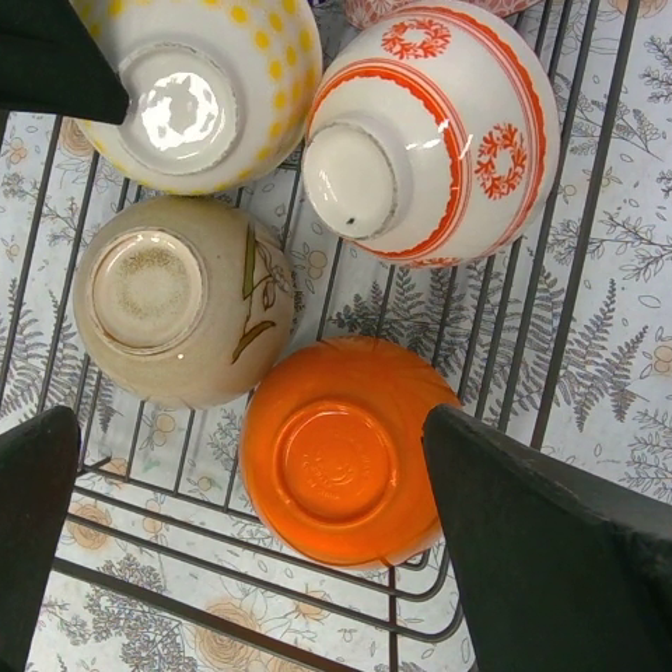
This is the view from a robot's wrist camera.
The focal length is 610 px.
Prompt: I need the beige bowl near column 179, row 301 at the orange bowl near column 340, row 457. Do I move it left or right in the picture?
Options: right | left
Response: right

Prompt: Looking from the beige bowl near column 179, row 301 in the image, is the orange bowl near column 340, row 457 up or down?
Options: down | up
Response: down

